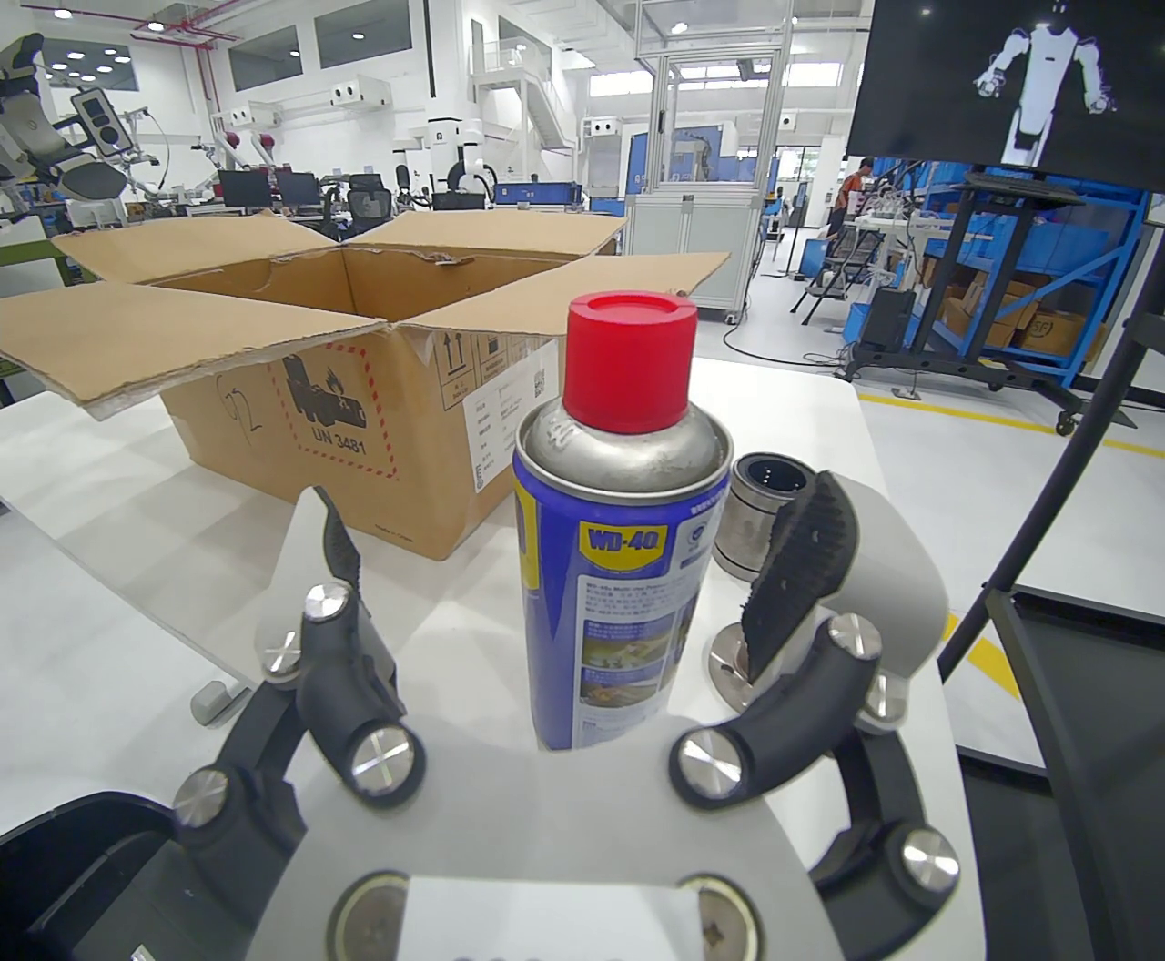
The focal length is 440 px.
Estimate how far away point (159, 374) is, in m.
0.13
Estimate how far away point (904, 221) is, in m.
2.18
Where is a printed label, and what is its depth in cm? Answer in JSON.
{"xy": [495, 409], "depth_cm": 30.4}
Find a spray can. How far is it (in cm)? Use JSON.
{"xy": [621, 469], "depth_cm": 10.7}
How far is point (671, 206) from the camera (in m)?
3.10
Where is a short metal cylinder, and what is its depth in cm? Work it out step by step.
Position in the image: (754, 475)
Opposite edges: (720, 565), (782, 455)
Apparent size = sqrt((782 - 720)**2 + (565 - 455)**2) = 126 px
Real size ~ 8.3 cm
Distance = focal length * real size / apparent size = 440 * 8.3 / 126 = 29.0 cm
